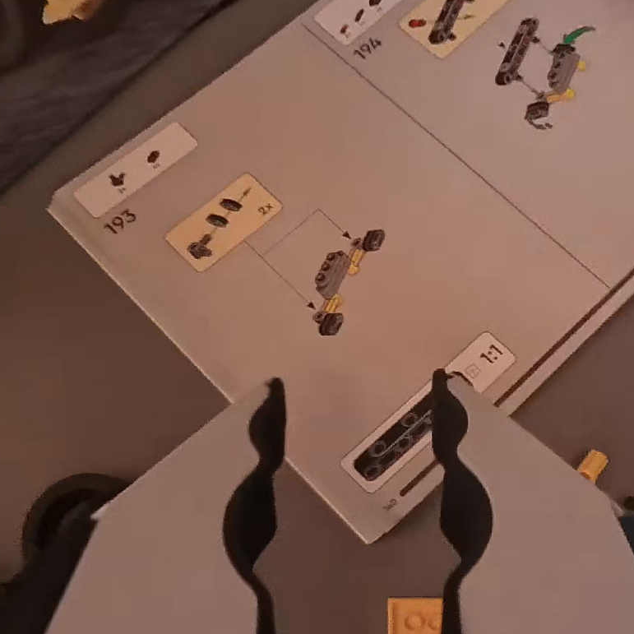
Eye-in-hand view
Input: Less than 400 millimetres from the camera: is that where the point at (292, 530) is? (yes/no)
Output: yes
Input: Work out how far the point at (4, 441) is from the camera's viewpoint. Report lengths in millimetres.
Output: 250 millimetres
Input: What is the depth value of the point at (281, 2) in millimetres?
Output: 345 millimetres
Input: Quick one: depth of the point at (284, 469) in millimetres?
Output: 239 millimetres
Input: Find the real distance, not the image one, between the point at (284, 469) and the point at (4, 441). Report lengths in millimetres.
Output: 104 millimetres
